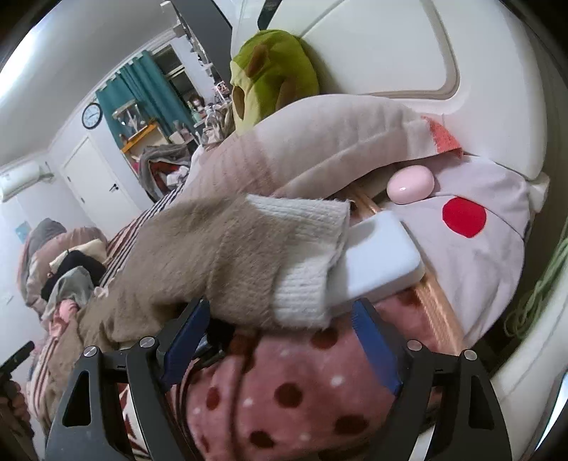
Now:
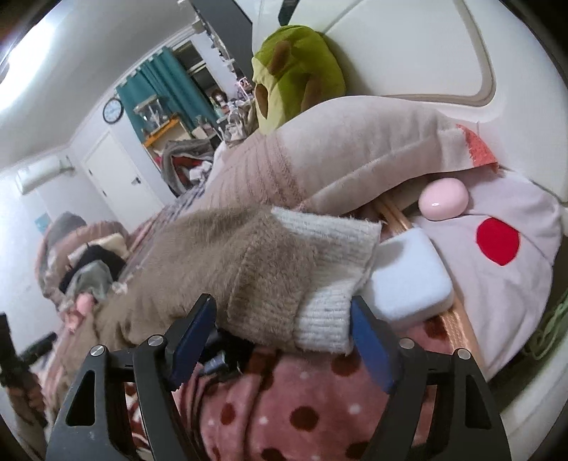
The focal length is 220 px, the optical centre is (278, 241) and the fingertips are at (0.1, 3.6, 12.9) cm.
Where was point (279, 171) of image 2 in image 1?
[255, 164]
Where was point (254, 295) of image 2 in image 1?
[231, 274]
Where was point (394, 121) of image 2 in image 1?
[362, 114]
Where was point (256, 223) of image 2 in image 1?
[233, 209]
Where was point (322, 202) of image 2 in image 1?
[294, 190]
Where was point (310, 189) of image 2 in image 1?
[283, 178]
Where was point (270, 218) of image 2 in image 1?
[245, 204]
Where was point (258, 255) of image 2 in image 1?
[235, 237]
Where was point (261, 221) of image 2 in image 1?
[237, 207]
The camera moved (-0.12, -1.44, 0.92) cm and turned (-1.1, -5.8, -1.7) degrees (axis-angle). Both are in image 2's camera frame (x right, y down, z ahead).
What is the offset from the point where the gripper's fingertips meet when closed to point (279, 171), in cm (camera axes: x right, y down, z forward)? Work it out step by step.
In image 1: (255, 164)
Lens distortion: too large to triangulate
Depth by eye ≈ 18.0 cm
Right of the camera ≈ 0.1 cm
Down from the camera ≈ -6.0 cm
From the fingertips = (right, down, depth) − fingertips = (0.1, -6.0, 18.0) − (0.1, 3.6, 12.9) = (0.0, -9.6, 5.1) cm
Would closing now pinch that exact spot? no
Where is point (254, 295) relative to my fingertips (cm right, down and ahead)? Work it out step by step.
In image 1: (231, 274)
Lens distortion: small
Without the rotation = (231, 274) rotated by (1.1, 5.8, 1.7) degrees = (253, 268)
Parallax in y = 268 − 295 = -27 px
Pixels from centre = 268 − 241 = 27 px
Depth = (focal length × move down − pixels from centre × move ahead) ÷ parallax = (220 × (-1.44) − 27 × 0.92) ÷ (-27) = (-316.8 − 24.84) ÷ (-27) = -341.64 ÷ (-27) = 12.7 cm
Right of the camera = (x − centre x) × depth ÷ focal length = (254 − 278) × 12.7 ÷ 220 = -1.4 cm
Down from the camera = (y − centre y) × depth ÷ focal length = (295 − 241) × 12.7 ÷ 220 = 3.1 cm
From the fingertips = (right, down, depth) − fingertips = (-1.4, 3.1, 12.7) − (0.1, 3.6, 12.9) = (-1.5, -0.5, -0.2) cm
Would closing now pinch that exact spot? yes
